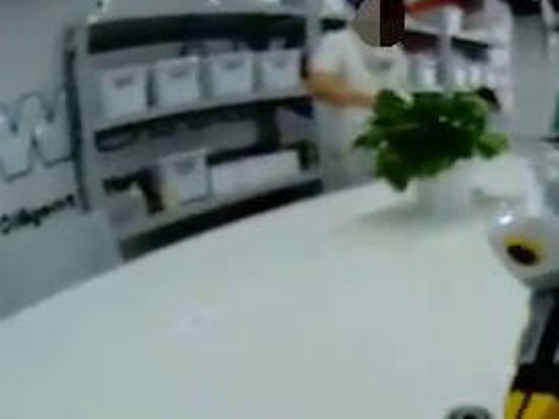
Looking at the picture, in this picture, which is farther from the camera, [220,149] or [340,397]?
[220,149]

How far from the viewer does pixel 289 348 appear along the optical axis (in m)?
0.483

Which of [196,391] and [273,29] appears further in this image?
[273,29]

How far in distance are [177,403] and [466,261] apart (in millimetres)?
481

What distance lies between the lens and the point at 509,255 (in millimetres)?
252

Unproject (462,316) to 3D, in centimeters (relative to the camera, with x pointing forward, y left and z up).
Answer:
(46.1, -21.2, -12.4)

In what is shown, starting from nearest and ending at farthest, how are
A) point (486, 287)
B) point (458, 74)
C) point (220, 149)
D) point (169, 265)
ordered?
1. point (486, 287)
2. point (169, 265)
3. point (220, 149)
4. point (458, 74)

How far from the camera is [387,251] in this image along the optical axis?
763 millimetres

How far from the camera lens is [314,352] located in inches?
18.10

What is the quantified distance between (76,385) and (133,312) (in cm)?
23.7

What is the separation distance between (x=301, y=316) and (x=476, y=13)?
437.4 centimetres

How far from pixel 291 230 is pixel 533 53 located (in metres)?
4.972

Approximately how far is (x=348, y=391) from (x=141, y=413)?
0.745 feet

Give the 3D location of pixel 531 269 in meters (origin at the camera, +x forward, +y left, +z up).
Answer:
(0.246, -0.164, -0.037)

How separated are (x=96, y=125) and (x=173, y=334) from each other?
1748mm

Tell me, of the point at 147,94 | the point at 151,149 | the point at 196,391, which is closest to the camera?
the point at 196,391

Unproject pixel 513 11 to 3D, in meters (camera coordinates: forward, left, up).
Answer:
(4.515, -2.646, 2.663)

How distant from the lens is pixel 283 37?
3045mm

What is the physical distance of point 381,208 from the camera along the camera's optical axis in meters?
1.149

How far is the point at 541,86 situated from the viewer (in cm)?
445.6

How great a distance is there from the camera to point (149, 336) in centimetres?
61.1

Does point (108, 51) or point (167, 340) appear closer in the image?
point (167, 340)

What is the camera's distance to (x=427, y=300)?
0.527 m
